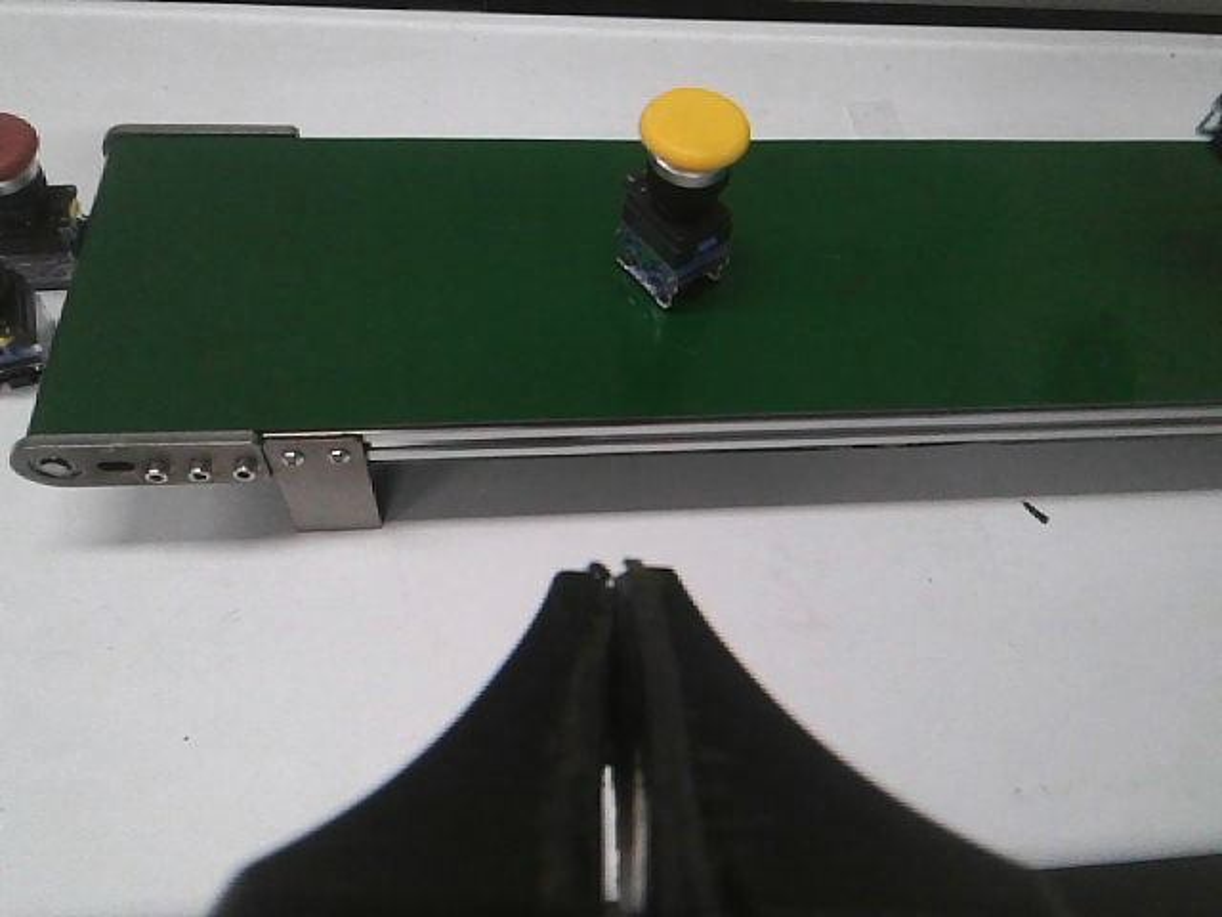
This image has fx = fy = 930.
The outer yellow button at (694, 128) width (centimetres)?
3.7
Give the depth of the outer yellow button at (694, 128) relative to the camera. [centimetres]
31.5
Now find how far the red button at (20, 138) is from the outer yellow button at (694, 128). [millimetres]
275
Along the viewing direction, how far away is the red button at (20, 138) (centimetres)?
38.0
